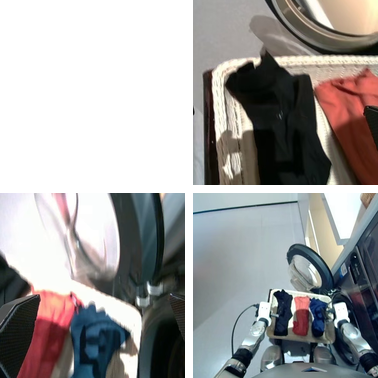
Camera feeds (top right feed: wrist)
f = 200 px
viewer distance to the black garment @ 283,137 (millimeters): 296
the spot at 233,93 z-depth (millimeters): 295
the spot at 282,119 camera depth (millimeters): 300
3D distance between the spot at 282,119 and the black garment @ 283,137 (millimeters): 26
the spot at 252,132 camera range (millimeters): 317
